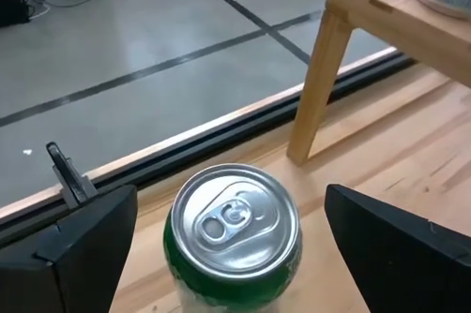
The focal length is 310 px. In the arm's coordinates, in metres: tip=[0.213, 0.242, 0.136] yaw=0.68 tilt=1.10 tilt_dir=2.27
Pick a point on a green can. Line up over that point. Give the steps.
Green can: pixel (232, 224)
Spot straight below the gripper: (233, 224)
Error right in the picture ≈ 0.000 m
Error up in the picture ≈ 0.000 m
Picture right, in the arm's axes = (cos(yaw), sin(yaw)) = (cos(0.68), sin(0.68)) = (0.778, 0.629)
Picture up, in the arm's axes = (-sin(yaw), cos(yaw)) = (-0.629, 0.778)
Move = error right × picture right + error up × picture up = 0.000 × (0.778, 0.629) + 0.000 × (-0.629, 0.778) = (0.000, 0.000) m
Target = tip + move = (0.213, 0.242) + (0.000, 0.000) = (0.213, 0.242) m
Distance to move = √(0.000² + 0.000²) = 0.000 m
Lined up before the move (within 0.02 m)? 0.000 < 0.02, so yes
